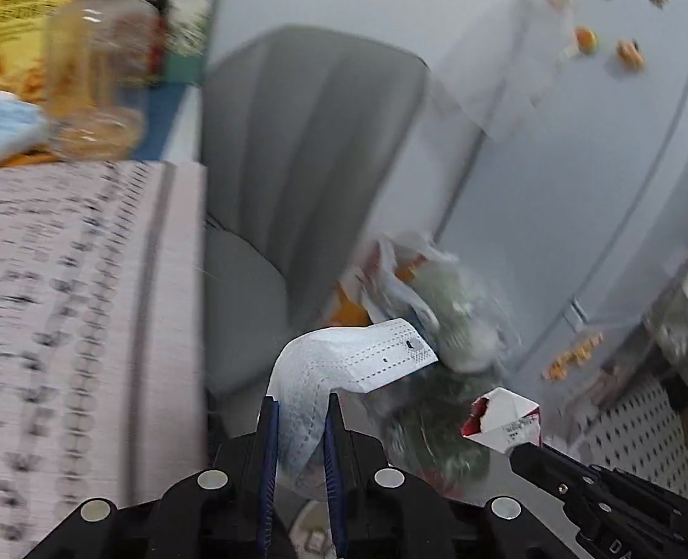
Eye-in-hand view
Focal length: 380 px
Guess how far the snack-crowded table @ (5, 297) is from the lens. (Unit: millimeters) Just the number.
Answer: 176
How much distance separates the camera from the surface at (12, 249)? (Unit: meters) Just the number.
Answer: 0.208
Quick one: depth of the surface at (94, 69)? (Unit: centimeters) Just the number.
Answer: 28.2
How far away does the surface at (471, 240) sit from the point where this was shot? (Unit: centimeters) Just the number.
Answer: 104.1
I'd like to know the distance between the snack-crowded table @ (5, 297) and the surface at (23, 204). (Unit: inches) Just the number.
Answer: 5.0
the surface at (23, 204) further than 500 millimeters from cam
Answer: nope
